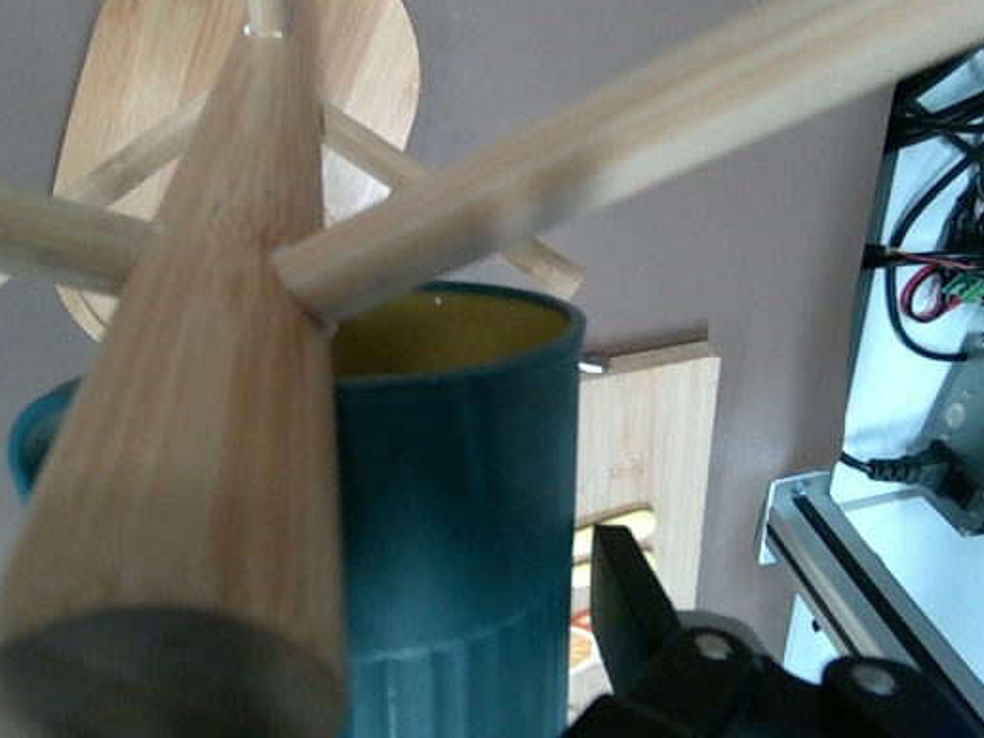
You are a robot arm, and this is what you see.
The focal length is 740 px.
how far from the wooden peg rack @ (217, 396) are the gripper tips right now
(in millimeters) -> ~118 millimeters
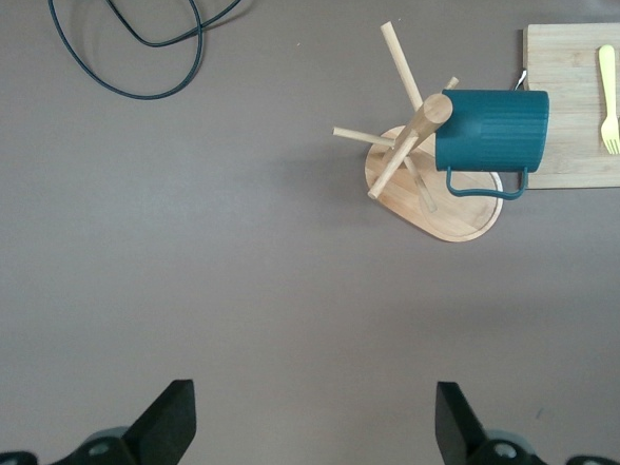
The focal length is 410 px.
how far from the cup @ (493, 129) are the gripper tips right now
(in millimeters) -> ~299 millimeters
